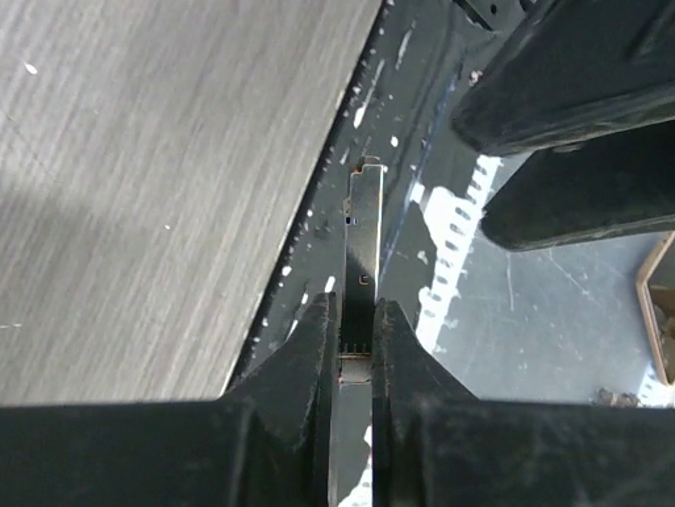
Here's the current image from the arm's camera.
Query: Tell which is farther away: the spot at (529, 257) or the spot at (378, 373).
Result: The spot at (529, 257) is the more distant one.
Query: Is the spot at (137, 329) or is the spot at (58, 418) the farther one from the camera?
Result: The spot at (137, 329), I'd say.
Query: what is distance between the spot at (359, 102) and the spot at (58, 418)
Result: My estimate is 0.277 m.
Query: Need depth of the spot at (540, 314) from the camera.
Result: About 0.431 m from the camera.
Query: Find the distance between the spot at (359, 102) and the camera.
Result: Roughly 0.295 m.
